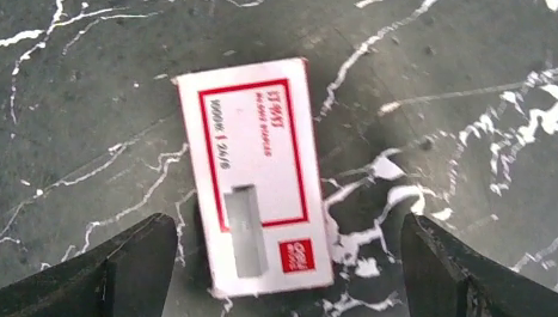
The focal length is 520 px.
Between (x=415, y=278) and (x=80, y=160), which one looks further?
(x=80, y=160)

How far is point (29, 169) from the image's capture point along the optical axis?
0.572ft

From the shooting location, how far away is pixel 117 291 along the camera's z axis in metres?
0.11

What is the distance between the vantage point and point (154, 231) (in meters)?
0.14

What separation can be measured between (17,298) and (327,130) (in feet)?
0.34

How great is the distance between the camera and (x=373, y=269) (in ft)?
0.56

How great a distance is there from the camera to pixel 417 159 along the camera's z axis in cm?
16.6

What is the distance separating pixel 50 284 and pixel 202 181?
6.5 centimetres

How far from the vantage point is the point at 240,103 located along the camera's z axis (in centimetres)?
15.2

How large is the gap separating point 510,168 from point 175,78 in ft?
0.37

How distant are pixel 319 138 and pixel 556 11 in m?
0.09

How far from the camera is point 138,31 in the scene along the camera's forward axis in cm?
16.7

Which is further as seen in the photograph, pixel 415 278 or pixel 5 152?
pixel 5 152

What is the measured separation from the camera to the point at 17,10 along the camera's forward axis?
0.17 metres

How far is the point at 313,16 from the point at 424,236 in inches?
3.14

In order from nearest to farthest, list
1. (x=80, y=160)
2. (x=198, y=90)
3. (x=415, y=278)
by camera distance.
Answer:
(x=415, y=278) → (x=198, y=90) → (x=80, y=160)

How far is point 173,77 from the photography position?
16.8 cm

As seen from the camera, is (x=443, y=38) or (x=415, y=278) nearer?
(x=415, y=278)

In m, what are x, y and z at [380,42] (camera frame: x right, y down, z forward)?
(0.032, -0.037, 0.162)

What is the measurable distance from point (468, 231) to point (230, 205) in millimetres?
79

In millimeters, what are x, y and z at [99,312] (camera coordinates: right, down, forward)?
(-34, 29, 100)

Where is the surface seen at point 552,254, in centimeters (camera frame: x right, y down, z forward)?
(9.2, 3.2, 16.7)

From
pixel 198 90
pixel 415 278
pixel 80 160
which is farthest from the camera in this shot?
pixel 80 160
